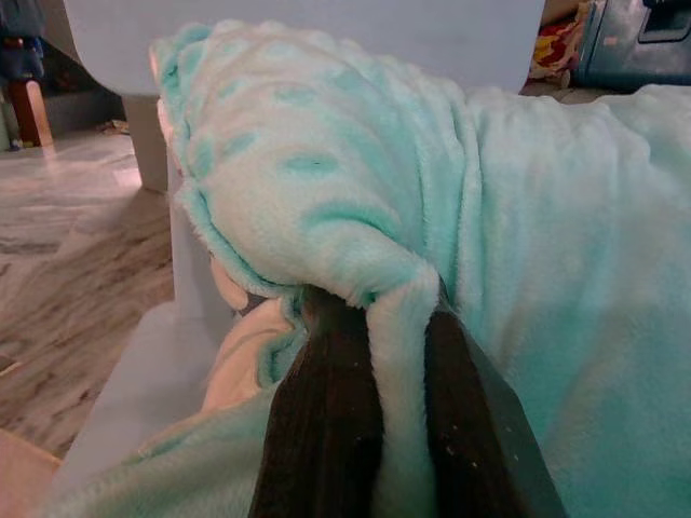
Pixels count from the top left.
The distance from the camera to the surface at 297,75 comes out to 10.8 cm.
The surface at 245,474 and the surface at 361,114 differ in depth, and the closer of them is the surface at 245,474.
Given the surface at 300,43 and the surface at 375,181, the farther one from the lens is the surface at 300,43.
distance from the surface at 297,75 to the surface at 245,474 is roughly 9.0 cm
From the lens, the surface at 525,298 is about 10.0 cm away.
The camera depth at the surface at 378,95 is 10.9 cm.
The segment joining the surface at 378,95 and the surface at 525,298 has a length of 6.1 cm.
